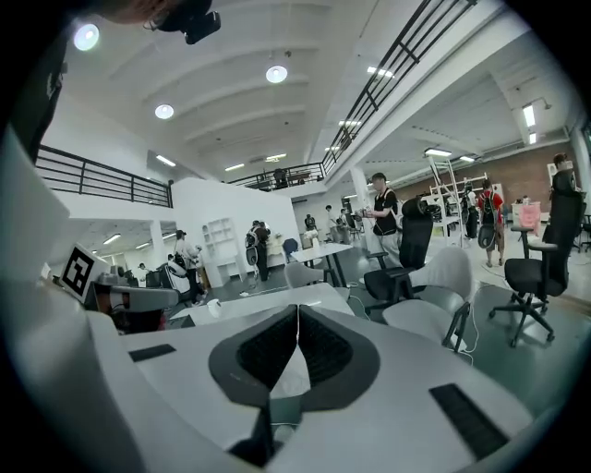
Which has the lower depth value, the spot at <320, 306> or the spot at <264, 204>?
spot at <320, 306>

Which is at a greater distance from the camera, the spot at <239, 300> or the spot at <330, 158>?
spot at <330, 158>

I need to know which of the spot at <392, 139> and the spot at <204, 236> is farther from the camera.
spot at <204, 236>

